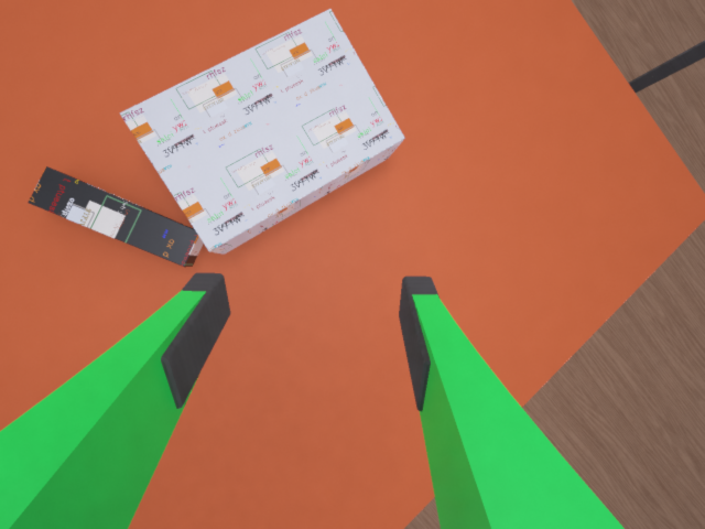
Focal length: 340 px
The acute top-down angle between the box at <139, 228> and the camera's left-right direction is 24 deg.
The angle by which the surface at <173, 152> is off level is 0 deg.
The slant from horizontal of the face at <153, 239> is 0 deg.
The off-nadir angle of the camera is 9 deg.
